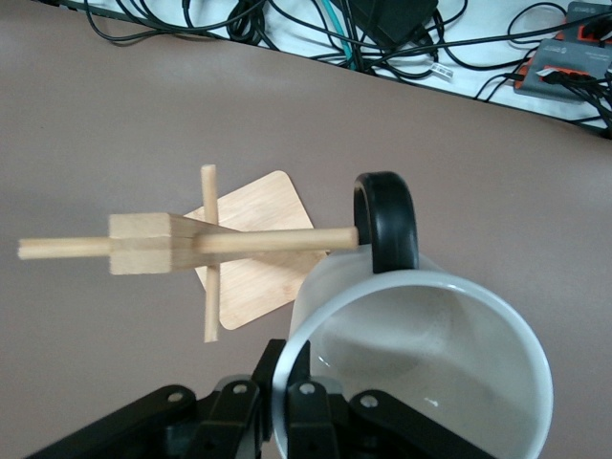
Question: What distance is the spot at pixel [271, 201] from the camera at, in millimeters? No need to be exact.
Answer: Approx. 485 mm.

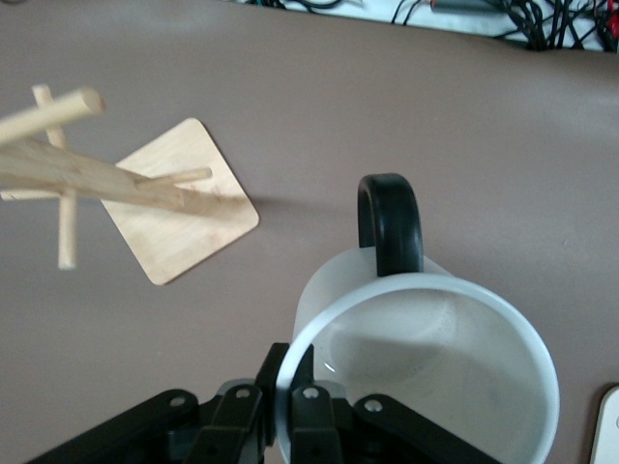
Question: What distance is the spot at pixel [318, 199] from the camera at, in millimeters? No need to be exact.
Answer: Approx. 483 mm.

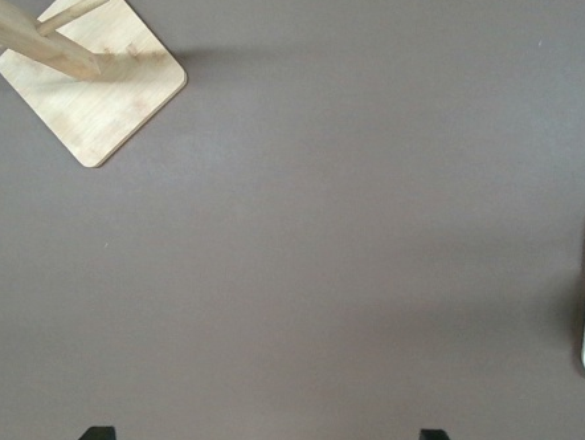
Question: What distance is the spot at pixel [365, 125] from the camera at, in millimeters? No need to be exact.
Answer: Approx. 593 mm.

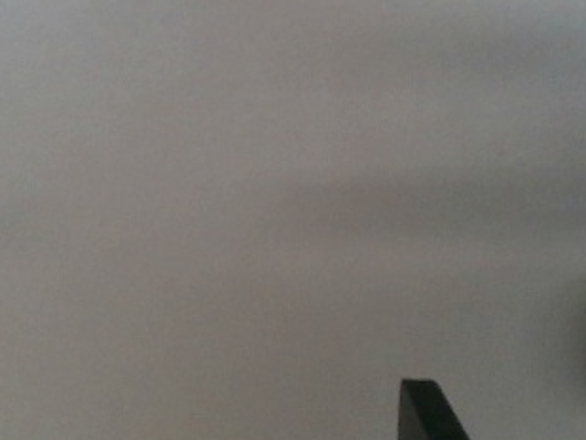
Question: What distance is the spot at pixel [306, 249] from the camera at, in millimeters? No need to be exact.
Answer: Approx. 449 mm.

